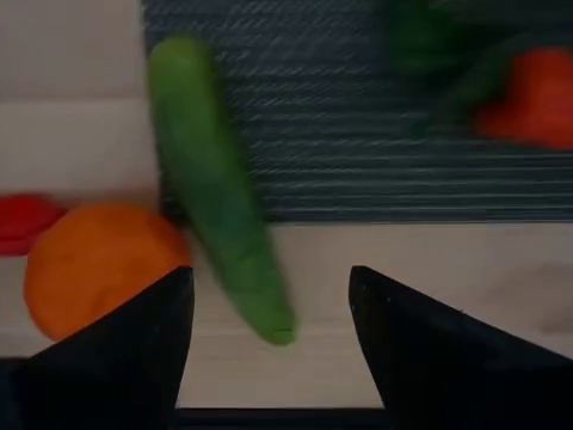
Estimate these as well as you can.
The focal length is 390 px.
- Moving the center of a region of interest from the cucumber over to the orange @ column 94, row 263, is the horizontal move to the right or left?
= left
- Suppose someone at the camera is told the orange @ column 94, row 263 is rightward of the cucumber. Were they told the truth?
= no
